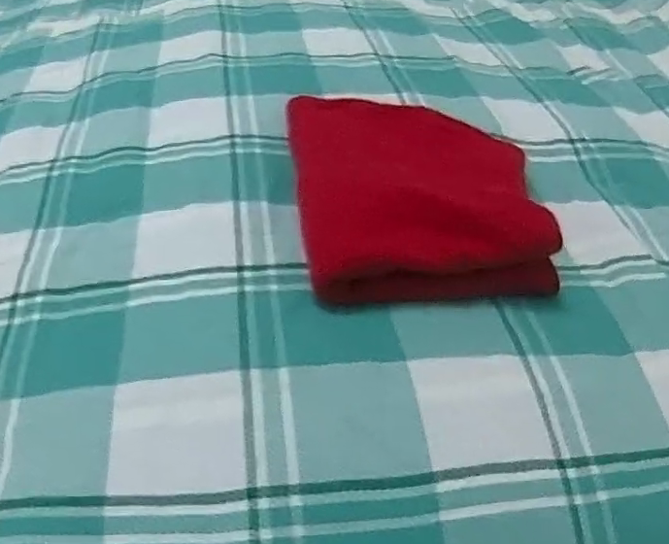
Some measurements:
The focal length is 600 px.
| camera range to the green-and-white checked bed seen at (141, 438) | 31 cm |
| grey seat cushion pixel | can't see any grey seat cushion |
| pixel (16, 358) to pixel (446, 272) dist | 29 cm |
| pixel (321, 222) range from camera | 40 cm |
